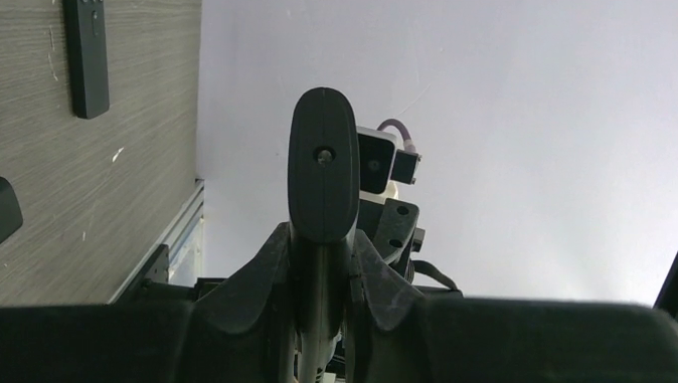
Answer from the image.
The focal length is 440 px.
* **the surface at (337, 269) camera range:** 9 centimetres.
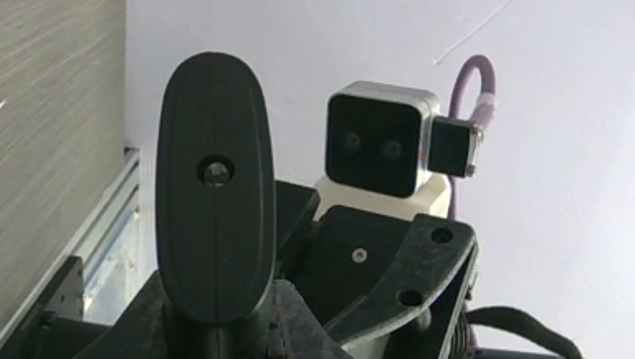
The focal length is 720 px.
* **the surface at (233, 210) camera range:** 8 centimetres.
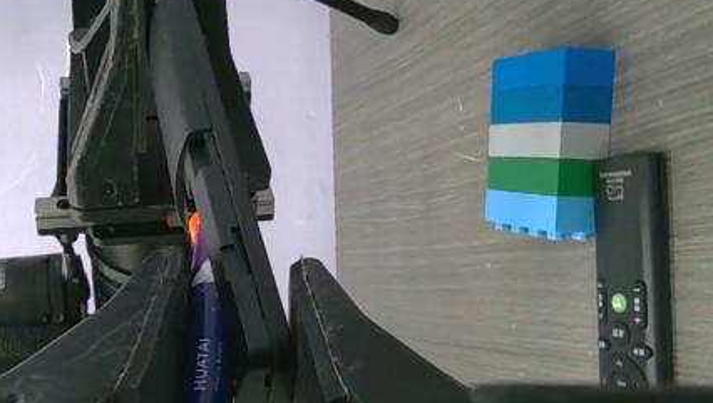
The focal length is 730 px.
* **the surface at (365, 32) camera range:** 69 centimetres.
